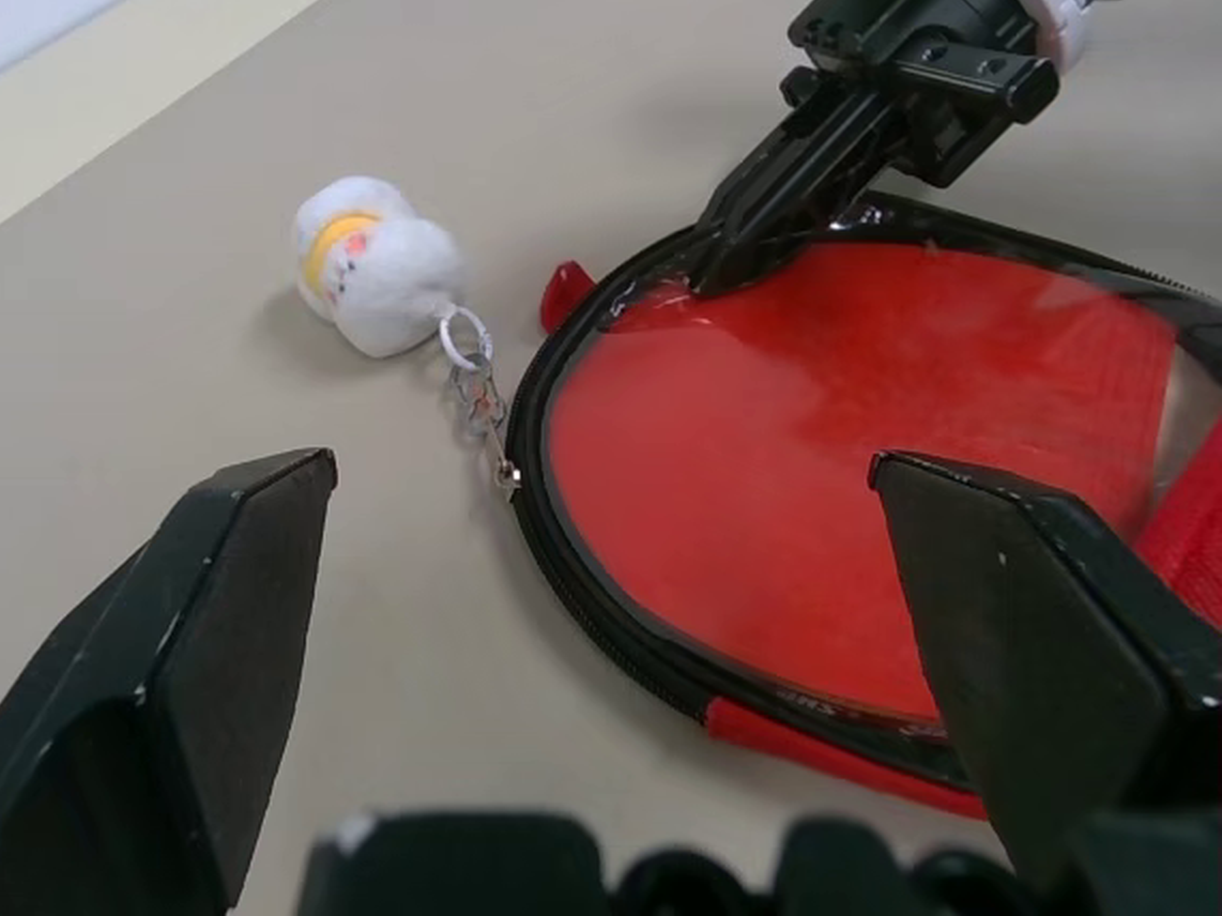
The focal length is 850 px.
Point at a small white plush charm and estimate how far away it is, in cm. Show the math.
Pixel: (382, 272)
Endpoints: (326, 318), (416, 215)
Size in the image = √((416 − 326)² + (318 − 215)²) = 137 px
True size ≈ 4.4 cm
Distance from the camera = focal length × true size ÷ size in the image = 850 × 4.4 ÷ 137 = 27.3 cm
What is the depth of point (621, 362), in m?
0.248
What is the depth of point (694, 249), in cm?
26.1
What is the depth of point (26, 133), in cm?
47.1
